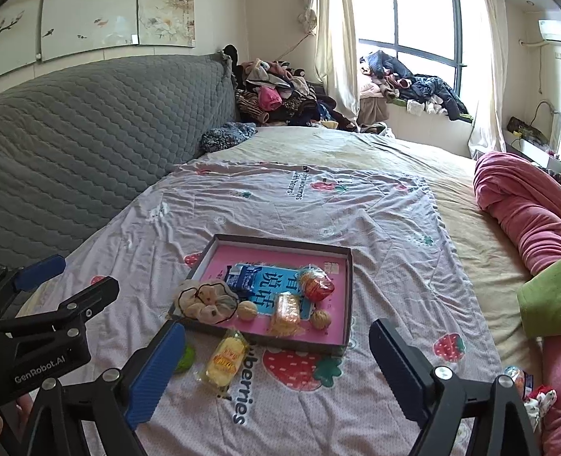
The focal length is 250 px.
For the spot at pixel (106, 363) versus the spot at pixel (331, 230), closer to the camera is the spot at pixel (106, 363).
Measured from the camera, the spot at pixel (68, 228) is 0.558m away.
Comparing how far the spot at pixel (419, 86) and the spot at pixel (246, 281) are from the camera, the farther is the spot at pixel (419, 86).
